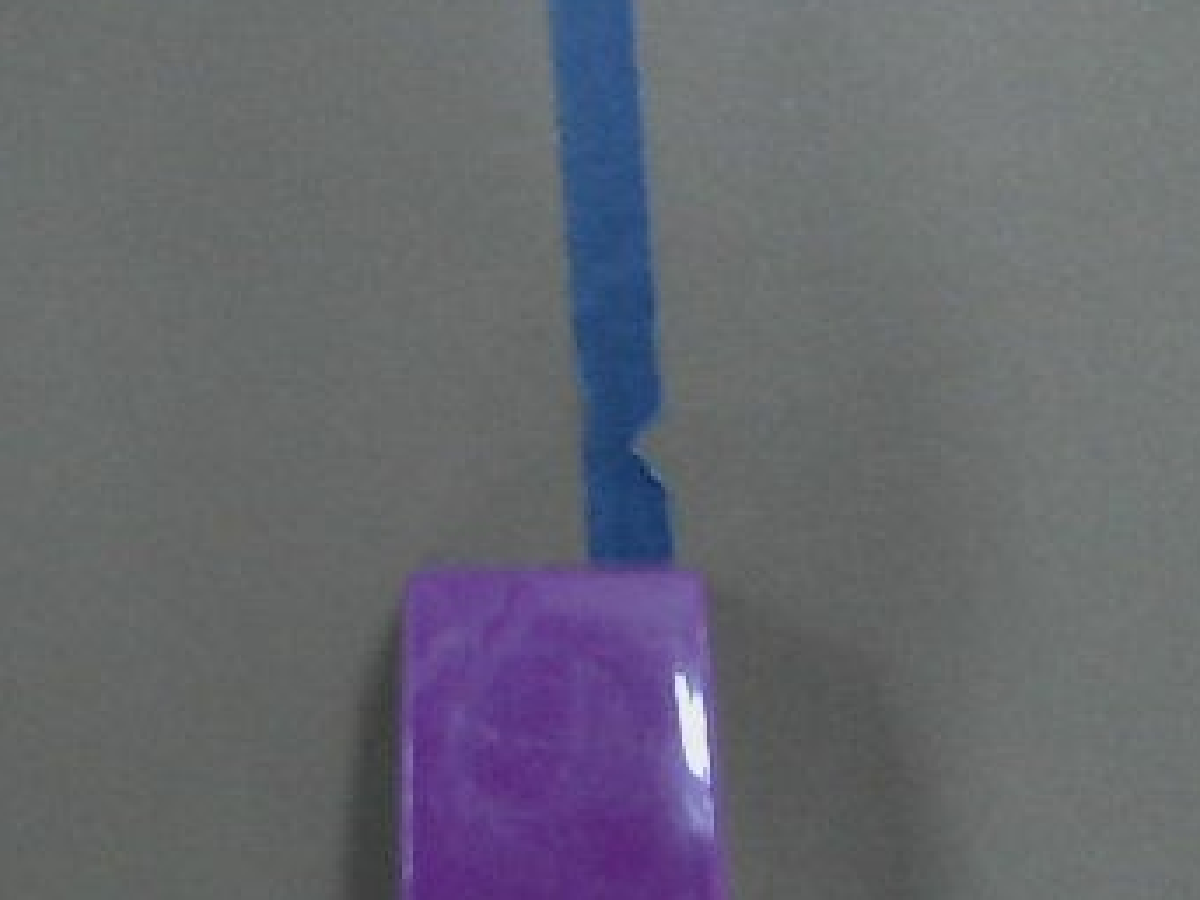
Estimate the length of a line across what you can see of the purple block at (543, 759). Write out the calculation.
True size ~ 3.1 cm
Opposite edges: (404, 759), (711, 759)
Size in pixels = 711 - 404 = 307 px
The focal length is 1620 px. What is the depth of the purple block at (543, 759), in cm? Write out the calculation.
Distance from the camera = focal length * true size / size in pixels = 1620 * 3.1 / 307 = 16.4 cm
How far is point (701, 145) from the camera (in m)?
0.191
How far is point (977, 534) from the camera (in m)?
0.187
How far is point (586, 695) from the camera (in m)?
0.164
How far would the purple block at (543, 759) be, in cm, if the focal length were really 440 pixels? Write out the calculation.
Distance from the camera = focal length * true size / size in pixels = 440 * 3.1 / 307 = 4.4 cm
